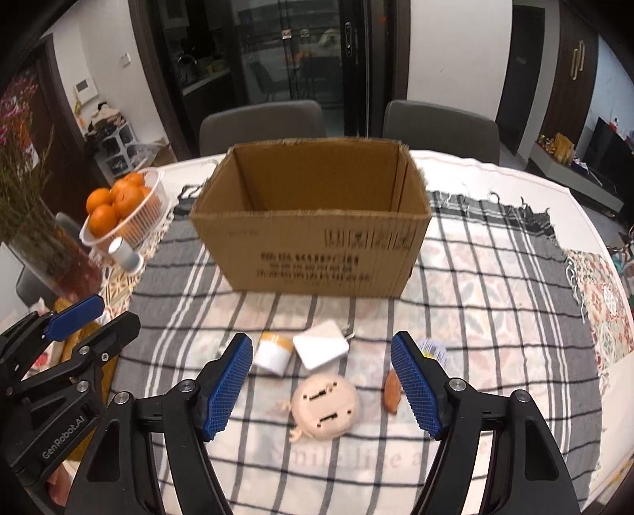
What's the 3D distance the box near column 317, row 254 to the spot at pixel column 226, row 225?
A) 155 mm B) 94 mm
B
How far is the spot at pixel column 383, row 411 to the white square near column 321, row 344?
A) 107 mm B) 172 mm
A
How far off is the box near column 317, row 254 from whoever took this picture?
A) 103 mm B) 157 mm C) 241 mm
C
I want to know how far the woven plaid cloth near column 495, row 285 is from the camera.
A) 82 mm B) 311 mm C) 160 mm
B
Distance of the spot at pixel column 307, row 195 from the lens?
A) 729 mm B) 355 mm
B
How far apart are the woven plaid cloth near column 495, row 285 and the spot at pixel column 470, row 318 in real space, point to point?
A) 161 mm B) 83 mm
B
